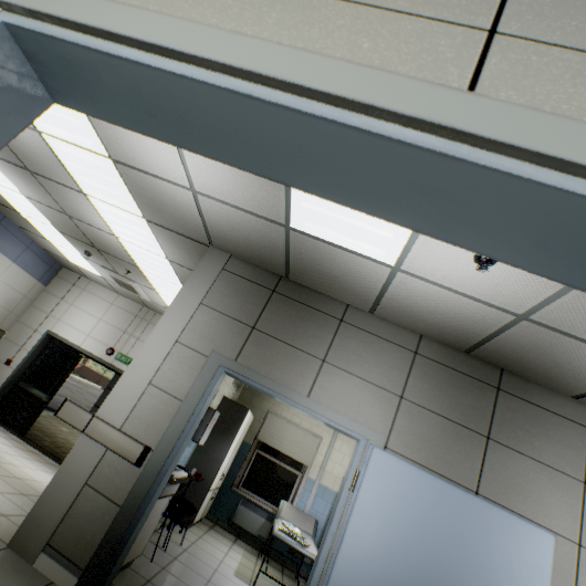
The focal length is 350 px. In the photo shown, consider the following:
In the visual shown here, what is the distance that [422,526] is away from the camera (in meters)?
2.96

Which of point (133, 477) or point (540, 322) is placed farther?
point (133, 477)

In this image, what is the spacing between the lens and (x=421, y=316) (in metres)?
3.48

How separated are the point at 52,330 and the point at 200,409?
25.2 ft

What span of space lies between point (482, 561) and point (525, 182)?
336cm

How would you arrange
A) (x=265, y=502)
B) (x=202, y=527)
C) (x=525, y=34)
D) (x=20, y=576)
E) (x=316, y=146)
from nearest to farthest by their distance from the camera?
(x=316, y=146) < (x=525, y=34) < (x=20, y=576) < (x=202, y=527) < (x=265, y=502)

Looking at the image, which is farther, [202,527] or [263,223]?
[202,527]

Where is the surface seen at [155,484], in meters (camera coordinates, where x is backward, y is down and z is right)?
(-3.14, 1.70, -1.23)

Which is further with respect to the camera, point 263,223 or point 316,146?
point 263,223

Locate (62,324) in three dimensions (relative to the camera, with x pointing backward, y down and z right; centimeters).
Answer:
(-899, 82, -606)

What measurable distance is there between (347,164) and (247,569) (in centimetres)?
680

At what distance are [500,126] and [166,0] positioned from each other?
0.74 metres

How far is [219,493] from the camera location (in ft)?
24.6

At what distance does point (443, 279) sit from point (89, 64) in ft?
8.87

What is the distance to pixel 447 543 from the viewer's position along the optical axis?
2.91 m

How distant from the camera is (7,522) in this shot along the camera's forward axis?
3315 millimetres

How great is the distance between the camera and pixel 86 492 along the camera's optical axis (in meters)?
3.10

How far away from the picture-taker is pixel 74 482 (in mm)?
3110

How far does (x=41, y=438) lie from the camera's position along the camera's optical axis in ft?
28.3

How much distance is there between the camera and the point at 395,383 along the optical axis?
3593 millimetres

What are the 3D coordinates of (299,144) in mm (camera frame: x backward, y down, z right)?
(-665, -284, 10)

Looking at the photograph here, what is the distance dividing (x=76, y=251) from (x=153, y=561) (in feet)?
19.9

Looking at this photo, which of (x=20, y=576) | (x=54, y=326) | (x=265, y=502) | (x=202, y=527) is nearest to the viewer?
(x=20, y=576)
